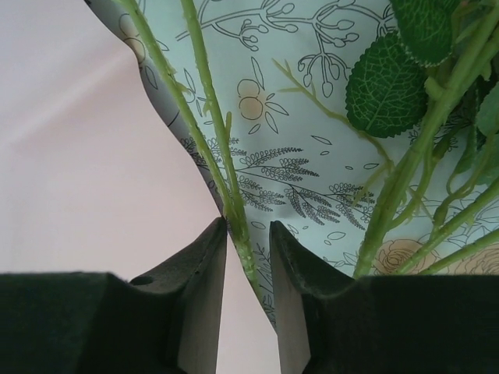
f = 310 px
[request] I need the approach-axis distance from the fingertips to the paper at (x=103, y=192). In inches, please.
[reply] 1.1 in.
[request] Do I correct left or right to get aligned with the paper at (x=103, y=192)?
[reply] The answer is left.
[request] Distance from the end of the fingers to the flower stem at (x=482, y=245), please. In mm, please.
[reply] 106 mm in a straight line.
